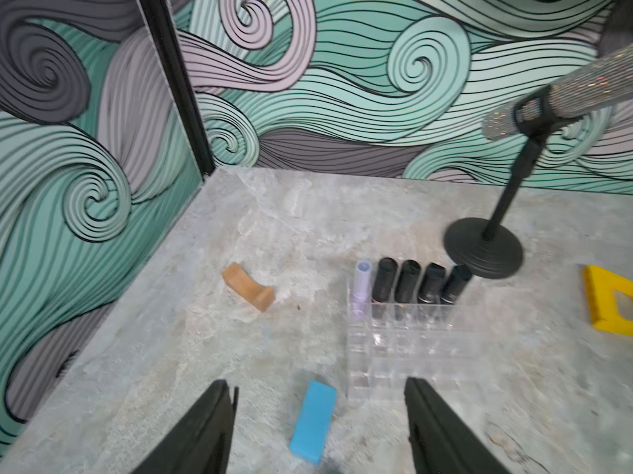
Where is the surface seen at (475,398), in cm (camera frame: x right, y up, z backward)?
(16.6, -15.8, -27.3)

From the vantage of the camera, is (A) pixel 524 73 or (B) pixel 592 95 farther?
(A) pixel 524 73

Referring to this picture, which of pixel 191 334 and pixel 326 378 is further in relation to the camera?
pixel 191 334

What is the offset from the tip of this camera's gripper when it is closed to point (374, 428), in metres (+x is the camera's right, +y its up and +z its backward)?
(0.056, -0.124, -0.162)

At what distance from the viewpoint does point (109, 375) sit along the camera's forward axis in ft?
0.986

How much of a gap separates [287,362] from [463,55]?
0.510 meters

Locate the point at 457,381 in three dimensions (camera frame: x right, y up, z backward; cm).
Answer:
(15.2, -14.7, -28.3)

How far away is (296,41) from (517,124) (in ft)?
1.167

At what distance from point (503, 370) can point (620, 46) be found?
1.607ft

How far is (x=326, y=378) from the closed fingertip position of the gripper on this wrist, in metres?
0.217

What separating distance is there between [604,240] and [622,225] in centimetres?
6.2

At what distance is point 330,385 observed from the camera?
0.932 feet

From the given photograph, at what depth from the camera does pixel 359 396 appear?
0.905 ft

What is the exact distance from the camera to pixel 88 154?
360 mm

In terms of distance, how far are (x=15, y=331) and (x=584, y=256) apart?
742mm

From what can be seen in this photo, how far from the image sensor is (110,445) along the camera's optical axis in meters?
0.256

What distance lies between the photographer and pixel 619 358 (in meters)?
0.295

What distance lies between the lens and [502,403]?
0.269 m

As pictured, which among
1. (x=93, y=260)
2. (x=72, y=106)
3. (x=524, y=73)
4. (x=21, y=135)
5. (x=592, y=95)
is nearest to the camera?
(x=592, y=95)

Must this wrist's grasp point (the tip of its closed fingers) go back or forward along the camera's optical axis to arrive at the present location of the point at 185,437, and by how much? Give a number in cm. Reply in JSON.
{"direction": "back", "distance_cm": 2.9}

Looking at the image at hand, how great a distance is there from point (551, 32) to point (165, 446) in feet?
2.010

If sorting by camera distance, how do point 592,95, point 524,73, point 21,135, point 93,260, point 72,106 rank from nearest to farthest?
point 592,95 → point 21,135 → point 72,106 → point 93,260 → point 524,73

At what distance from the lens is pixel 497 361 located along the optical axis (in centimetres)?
29.7

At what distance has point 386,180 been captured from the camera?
542 mm

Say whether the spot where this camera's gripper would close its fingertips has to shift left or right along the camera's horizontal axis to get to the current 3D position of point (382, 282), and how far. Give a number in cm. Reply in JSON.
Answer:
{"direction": "right", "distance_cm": 6.5}

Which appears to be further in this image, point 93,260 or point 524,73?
point 524,73

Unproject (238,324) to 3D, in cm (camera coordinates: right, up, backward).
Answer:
(-9.8, -10.5, -33.8)
